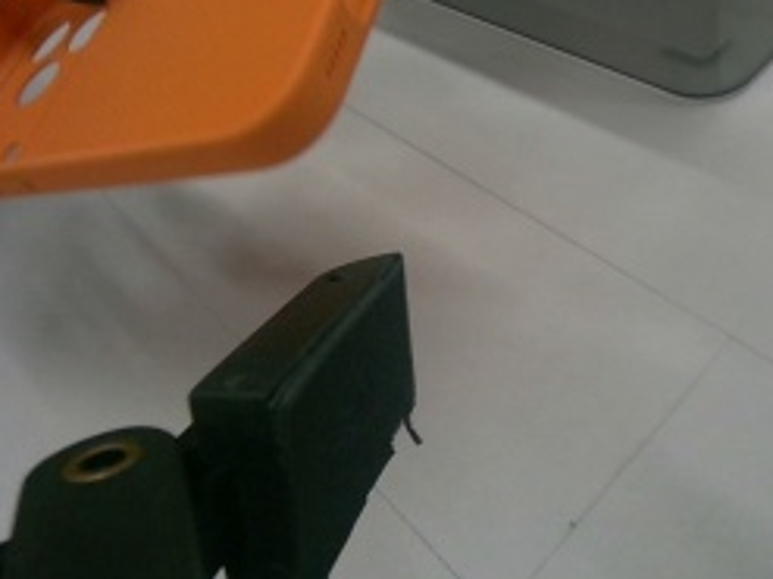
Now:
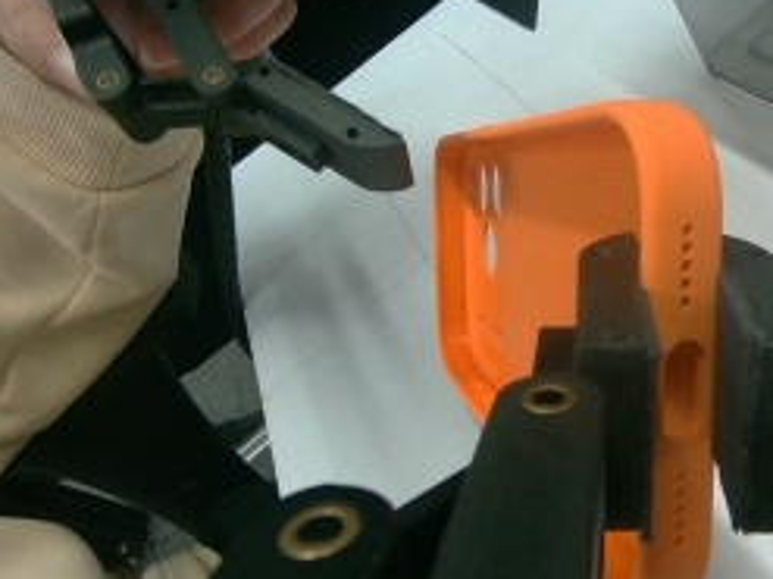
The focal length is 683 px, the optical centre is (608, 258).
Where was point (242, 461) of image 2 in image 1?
out of view
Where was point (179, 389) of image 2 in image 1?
out of view
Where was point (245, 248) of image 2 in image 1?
out of view
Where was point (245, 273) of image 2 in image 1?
out of view
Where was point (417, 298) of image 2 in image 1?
hidden
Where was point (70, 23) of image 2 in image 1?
out of view
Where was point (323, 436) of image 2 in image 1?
out of view
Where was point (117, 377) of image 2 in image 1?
out of view
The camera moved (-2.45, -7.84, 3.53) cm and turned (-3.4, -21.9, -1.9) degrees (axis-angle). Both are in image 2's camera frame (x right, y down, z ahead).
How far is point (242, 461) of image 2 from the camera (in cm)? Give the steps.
Match in image 1: out of view, so can't triangulate
Depth ≈ 50.2 cm
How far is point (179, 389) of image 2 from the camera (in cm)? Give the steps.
Match in image 1: out of view, so can't triangulate
Depth ≈ 45.8 cm
